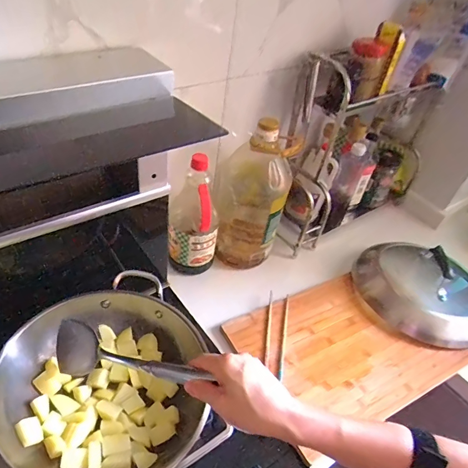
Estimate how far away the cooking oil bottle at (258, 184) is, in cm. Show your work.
Edge pixels: (273, 117), (227, 266)
Real span ≈ 35.5 cm
Apparent span = √((273 - 227)² + (266 - 117)²) = 156 px
Focal length ≈ 370 px
Depth = focal length · real span / apparent span = 370 · 35.5 / 156 = 84.2 cm
